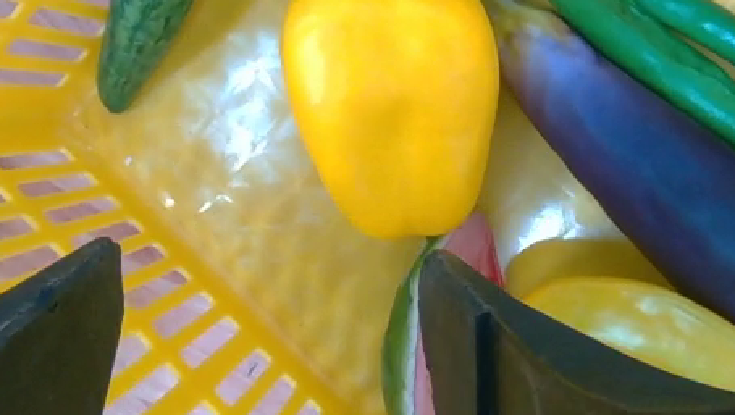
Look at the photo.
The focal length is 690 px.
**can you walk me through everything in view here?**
a yellow plastic basket with slotted sides holds a bunch of colorful produce, including a yellow bell pepper, a purple eggplant, something long and green, and what looks like a slice of watermelon. there's also a bumpy green cucumber-like item at the top and a shiny yellow item at the lower right. two dark gripper fingers reach in from the bottom of the picture.

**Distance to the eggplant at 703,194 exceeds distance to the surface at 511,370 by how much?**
around 139 mm

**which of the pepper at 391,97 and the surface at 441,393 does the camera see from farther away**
the pepper at 391,97

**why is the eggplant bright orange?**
it isn't orange, the eggplant is dark purple.

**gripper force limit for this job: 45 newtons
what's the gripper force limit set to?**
it's set to 45 newtons.

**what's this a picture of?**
it's a close-up of a gripper reaching over colorful fruits and vegetables in a yellow plastic basket.

